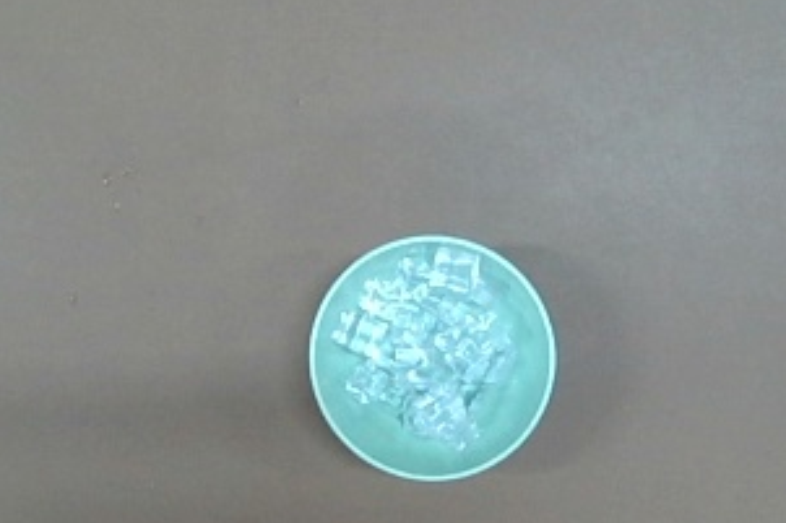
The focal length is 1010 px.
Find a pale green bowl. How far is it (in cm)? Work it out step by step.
Location: (508, 409)
Edges: (433, 235), (433, 480)
Apparent size = 480 − 235 = 245 px
Actual size ≈ 13.6 cm
Distance from the camera = focal length × actual size ÷ apparent size = 1010 × 13.6 ÷ 245 = 56.1 cm
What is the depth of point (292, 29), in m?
0.580
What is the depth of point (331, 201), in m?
0.593
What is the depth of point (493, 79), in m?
0.575
